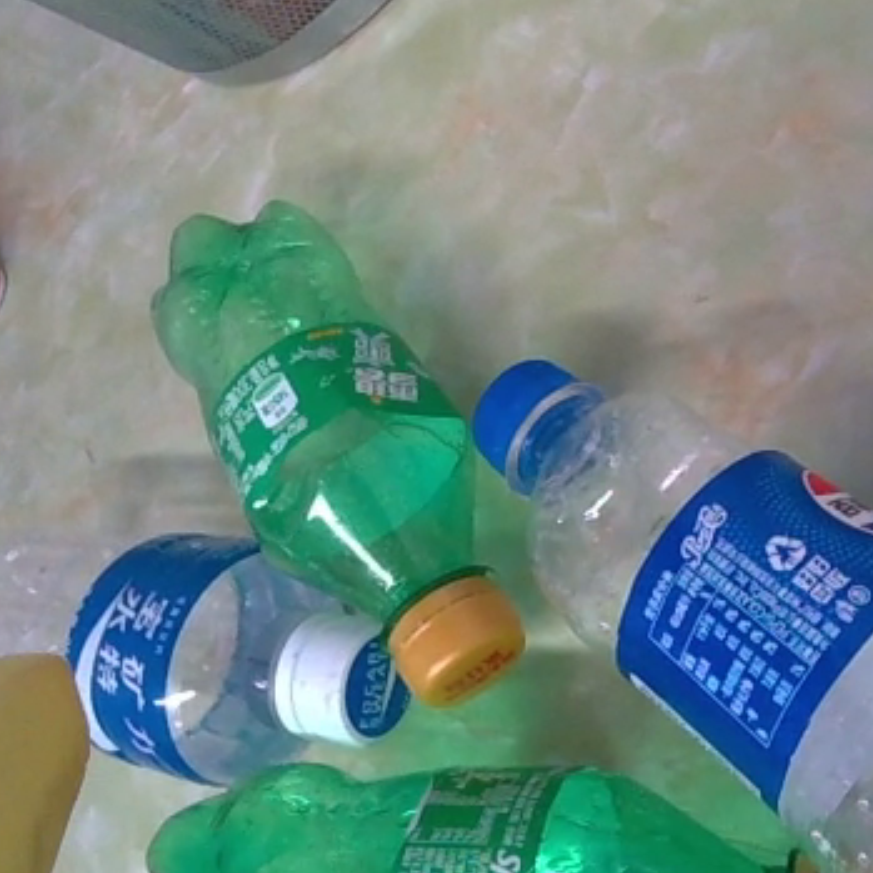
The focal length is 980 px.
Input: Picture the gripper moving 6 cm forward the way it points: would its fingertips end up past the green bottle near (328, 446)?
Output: No.
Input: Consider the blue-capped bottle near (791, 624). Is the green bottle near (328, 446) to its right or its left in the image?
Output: Left.
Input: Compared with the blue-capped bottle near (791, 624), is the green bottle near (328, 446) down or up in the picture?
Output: Up.
